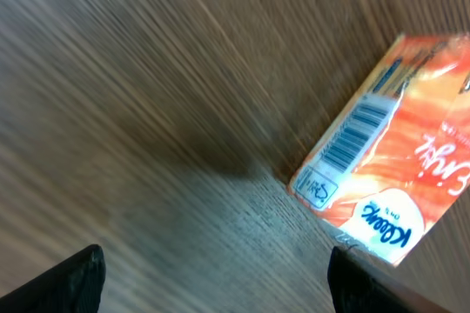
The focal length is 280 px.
the packet at (399, 155) vertical displacement from end effector boresight, wrist camera - up by 3 cm
L/R of the packet at (399, 155) w.r.t. gripper - right
